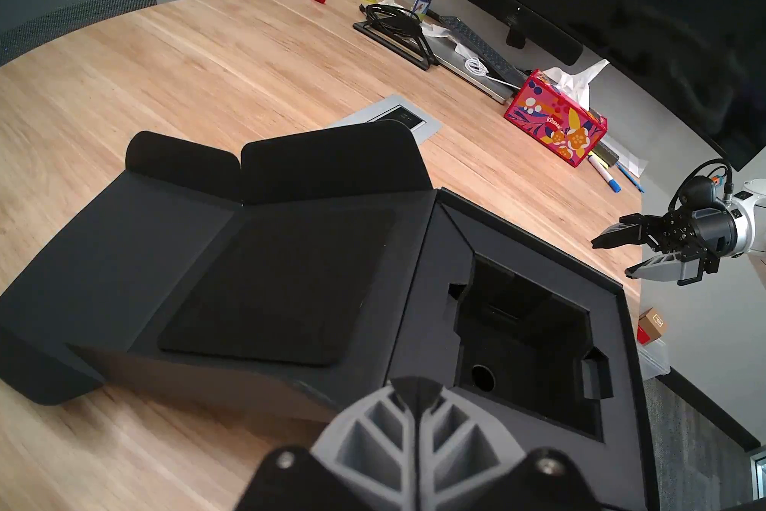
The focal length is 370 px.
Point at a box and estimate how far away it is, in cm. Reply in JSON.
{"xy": [540, 110], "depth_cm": 85.4}
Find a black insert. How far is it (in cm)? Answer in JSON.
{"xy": [527, 354], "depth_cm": 37.1}
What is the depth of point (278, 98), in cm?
56.1
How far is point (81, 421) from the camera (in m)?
0.235
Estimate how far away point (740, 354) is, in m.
1.491
